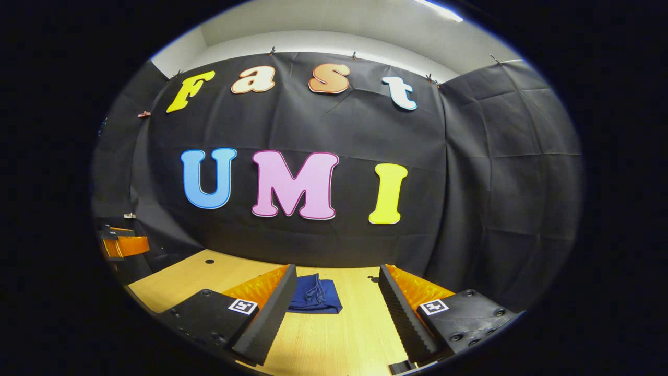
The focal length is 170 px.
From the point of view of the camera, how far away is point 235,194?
25.05 inches

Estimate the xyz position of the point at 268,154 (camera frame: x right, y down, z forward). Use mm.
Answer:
(-280, -177, 645)

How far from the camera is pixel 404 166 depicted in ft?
2.410

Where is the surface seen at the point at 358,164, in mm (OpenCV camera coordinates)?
(99, -133, 702)

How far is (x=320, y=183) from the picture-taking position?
675 millimetres

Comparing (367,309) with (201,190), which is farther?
(201,190)

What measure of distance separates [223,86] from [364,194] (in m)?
0.998

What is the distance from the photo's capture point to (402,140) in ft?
2.458

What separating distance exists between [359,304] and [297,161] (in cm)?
67.9

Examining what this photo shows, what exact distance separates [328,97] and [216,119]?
0.574m

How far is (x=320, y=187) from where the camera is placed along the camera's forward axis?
2.220ft

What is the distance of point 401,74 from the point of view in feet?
2.651

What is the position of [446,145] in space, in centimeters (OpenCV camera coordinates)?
(66.5, -31.5, 79.6)

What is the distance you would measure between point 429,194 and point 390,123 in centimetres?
45.5

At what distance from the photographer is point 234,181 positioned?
0.631 m

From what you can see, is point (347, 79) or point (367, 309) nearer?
point (367, 309)

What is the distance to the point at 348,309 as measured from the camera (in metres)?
0.441

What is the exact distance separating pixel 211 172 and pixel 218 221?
0.267 metres

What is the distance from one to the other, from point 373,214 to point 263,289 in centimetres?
65.4

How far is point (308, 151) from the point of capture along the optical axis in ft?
2.211

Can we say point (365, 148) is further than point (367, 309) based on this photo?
Yes
